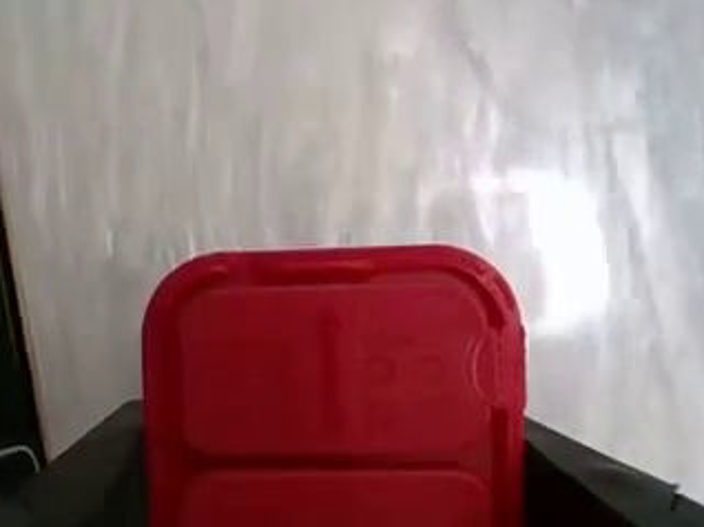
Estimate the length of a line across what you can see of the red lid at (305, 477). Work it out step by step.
True size ≈ 4.4 cm
Opposite edges: (150, 480), (520, 475)
Size in the image = sqrt((520 - 150)^2 + (480 - 475)^2) = 370 px
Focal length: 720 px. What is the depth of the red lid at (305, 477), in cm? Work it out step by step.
Depth = focal length * true size / size in the image = 720 * 4.4 / 370 = 8.6 cm
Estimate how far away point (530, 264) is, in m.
0.164
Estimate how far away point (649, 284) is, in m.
0.162
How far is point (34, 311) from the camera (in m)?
0.175
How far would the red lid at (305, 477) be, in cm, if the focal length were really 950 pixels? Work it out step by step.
Depth = focal length * true size / size in the image = 950 * 4.4 / 370 = 11.3 cm
